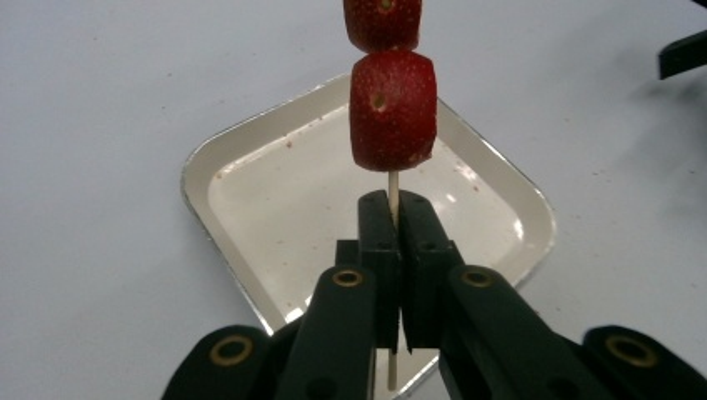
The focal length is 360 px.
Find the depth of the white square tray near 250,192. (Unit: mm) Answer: 192 mm
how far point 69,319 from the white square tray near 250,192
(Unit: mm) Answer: 96 mm
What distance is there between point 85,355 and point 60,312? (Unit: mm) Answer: 24 mm
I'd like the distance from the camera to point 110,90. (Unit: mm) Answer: 219 mm
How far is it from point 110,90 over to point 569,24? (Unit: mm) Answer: 354 mm
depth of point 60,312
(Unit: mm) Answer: 156 mm
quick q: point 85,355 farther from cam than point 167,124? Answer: Nope
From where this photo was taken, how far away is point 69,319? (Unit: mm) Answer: 155 mm
